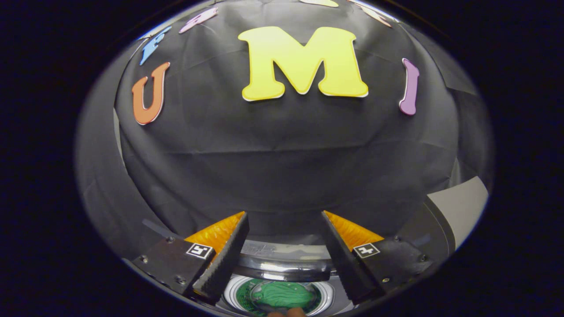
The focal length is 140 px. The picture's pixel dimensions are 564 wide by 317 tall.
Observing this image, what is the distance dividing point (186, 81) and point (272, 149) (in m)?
0.424

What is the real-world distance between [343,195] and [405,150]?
1.113 feet

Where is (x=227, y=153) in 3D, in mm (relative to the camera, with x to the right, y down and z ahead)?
(-196, -27, 447)

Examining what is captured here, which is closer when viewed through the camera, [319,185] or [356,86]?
[356,86]

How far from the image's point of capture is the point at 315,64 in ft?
0.991

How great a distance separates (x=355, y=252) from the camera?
6.5 cm

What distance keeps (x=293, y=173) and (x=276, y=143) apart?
129 mm

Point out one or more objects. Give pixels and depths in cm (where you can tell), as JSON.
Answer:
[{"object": "black cloth wall", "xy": [282, 153], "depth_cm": 44.5}, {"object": "flat grey panel", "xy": [458, 207]}, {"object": "washing machine", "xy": [282, 264]}]

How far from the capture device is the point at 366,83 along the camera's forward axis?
322 mm

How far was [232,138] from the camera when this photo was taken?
424 millimetres

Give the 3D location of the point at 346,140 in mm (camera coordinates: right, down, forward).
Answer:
(194, -72, 420)

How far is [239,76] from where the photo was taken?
325mm

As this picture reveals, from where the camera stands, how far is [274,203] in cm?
52.5

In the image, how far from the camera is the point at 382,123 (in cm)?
38.3

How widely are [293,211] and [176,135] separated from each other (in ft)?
1.884

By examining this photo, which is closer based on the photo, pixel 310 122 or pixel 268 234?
pixel 310 122

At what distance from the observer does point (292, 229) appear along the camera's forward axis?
22.49 inches
